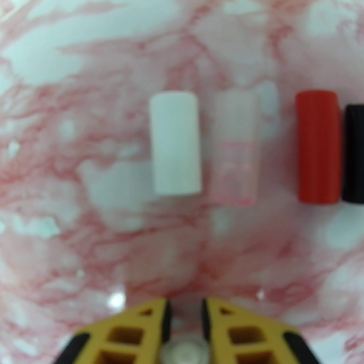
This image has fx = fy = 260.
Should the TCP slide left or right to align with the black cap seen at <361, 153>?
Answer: right
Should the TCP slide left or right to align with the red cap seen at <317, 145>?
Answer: right
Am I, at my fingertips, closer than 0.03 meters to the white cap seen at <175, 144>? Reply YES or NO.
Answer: NO
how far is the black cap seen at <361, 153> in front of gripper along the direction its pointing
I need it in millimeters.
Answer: 15
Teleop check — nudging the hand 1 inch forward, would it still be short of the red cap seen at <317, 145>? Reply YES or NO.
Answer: NO
